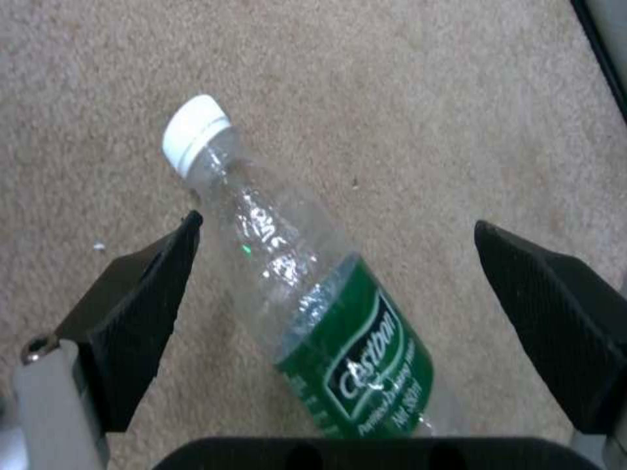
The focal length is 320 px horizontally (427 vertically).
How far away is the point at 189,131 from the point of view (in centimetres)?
14.1

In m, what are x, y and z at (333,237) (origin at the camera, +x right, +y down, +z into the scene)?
(0.008, 0.001, 0.149)

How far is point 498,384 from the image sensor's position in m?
0.246

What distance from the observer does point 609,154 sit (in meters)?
0.362

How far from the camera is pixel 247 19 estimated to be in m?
0.201

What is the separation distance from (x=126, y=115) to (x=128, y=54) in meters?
0.026

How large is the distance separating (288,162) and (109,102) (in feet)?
0.318

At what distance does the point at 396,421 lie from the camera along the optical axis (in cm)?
13.2

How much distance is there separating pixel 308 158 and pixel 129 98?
10.2 centimetres

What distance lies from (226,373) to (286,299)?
58mm

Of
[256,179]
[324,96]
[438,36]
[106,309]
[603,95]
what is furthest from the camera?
[603,95]

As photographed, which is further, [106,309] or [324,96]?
[324,96]

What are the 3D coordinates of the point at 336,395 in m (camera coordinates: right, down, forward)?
(0.009, 0.050, 0.132)

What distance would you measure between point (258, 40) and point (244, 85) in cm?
2.7

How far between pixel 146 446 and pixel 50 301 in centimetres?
6.5

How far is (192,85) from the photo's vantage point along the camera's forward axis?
181mm

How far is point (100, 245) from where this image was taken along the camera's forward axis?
15.1 centimetres

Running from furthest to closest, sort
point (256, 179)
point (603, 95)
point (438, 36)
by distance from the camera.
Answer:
1. point (603, 95)
2. point (438, 36)
3. point (256, 179)

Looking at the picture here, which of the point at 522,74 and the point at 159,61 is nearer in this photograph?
the point at 159,61

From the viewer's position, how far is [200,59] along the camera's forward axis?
0.185m

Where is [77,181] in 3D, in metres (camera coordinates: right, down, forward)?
(-0.113, -0.019, 0.151)

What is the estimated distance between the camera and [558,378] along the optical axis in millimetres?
84

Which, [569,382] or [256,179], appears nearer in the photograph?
[569,382]
